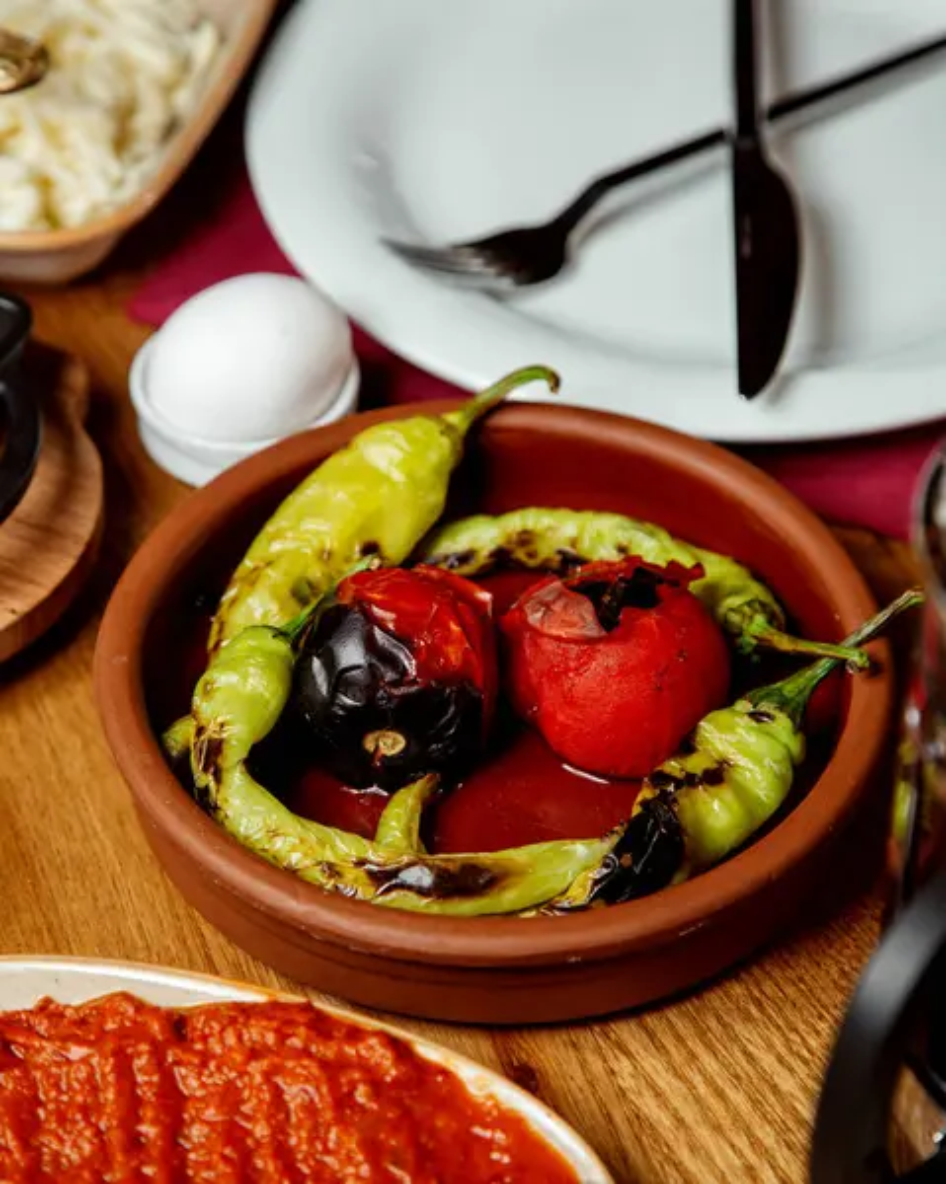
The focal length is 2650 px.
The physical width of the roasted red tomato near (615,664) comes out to 4.6 centimetres.
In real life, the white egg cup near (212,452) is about 5.4 centimetres long.
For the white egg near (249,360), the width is 4.1 centimetres.
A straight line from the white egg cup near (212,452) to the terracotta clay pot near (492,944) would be 18.6 centimetres long.
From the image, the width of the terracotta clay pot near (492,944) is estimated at 15.5 centimetres.
